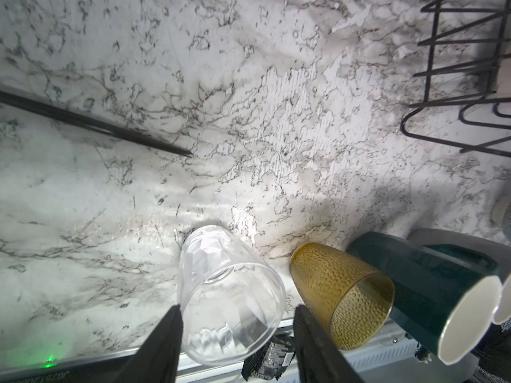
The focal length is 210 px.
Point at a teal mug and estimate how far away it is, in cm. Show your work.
Location: (447, 293)
Opposite edges: (392, 319), (446, 254)
Apparent size = sqrt((446 - 392)^2 + (319 - 254)^2) = 85 px
True size ≈ 7.7 cm
Depth = focal length * true size / apparent size = 210 * 7.7 / 85 = 19.0 cm
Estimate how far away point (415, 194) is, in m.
0.30
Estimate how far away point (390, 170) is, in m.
0.27
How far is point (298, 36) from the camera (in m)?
0.18
